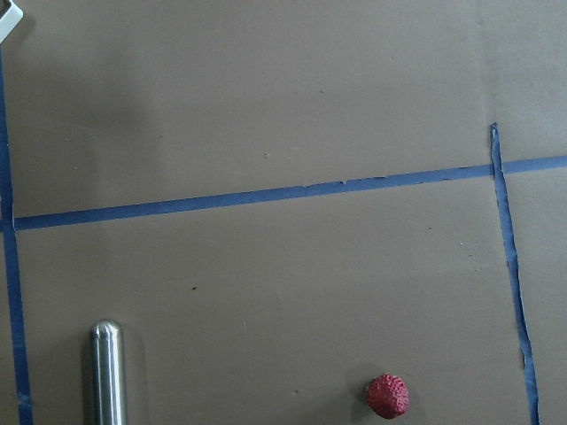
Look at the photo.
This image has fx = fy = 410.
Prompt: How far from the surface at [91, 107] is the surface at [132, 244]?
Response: 4.5 inches

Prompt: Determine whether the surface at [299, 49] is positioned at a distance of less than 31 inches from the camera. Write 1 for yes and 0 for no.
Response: 1

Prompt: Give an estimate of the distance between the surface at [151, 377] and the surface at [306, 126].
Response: 9.2 inches

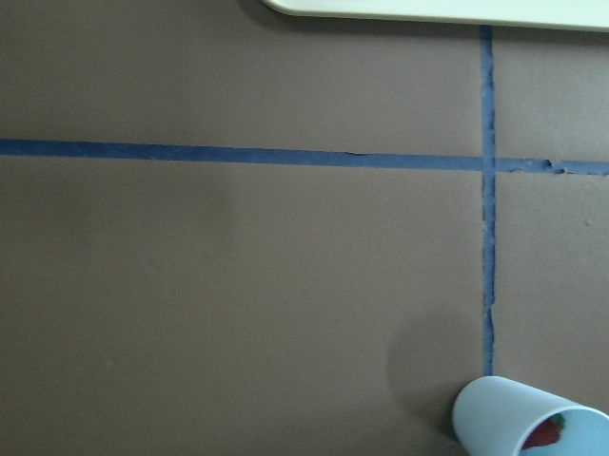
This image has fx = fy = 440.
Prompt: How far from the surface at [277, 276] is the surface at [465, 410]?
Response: 6.1 inches

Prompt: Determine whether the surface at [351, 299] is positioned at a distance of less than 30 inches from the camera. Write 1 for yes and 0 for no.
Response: 1

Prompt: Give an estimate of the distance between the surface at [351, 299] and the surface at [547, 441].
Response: 6.3 inches

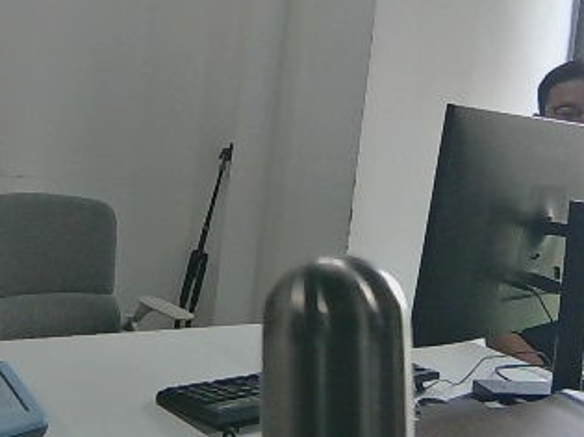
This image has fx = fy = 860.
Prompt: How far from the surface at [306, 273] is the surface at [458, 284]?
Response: 42.3 inches

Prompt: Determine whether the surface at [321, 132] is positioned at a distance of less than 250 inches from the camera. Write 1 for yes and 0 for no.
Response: 1

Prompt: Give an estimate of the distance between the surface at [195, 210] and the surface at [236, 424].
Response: 75.7 inches

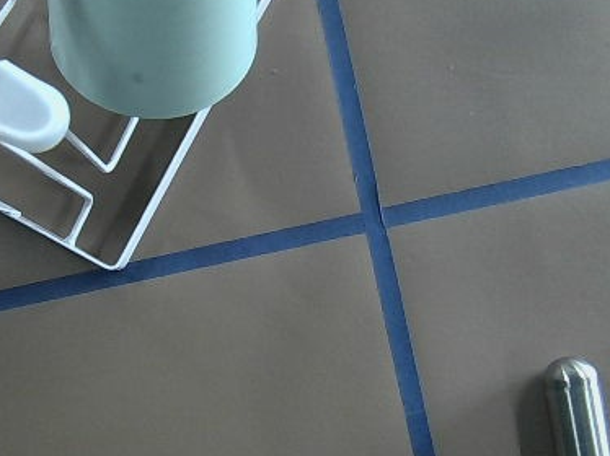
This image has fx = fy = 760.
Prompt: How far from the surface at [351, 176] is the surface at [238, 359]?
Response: 4.0 inches

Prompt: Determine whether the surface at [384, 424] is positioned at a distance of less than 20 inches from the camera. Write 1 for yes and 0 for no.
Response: 1

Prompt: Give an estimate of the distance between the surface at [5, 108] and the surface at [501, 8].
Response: 9.9 inches

